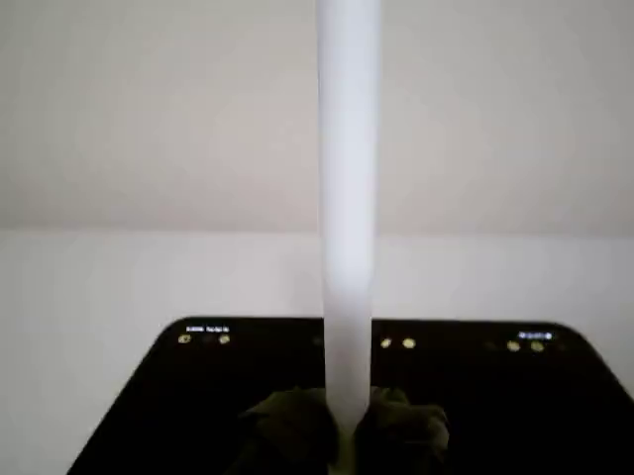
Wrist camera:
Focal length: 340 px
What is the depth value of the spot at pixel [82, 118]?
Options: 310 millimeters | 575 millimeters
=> 310 millimeters
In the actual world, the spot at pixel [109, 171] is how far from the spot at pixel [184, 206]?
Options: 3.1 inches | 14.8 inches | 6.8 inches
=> 3.1 inches
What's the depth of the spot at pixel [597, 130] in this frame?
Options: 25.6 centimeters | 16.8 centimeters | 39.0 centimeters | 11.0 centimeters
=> 25.6 centimeters
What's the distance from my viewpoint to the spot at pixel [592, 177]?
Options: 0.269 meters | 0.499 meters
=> 0.269 meters
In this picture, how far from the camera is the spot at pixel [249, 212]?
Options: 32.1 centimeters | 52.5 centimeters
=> 32.1 centimeters
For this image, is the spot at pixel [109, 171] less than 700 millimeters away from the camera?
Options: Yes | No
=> Yes
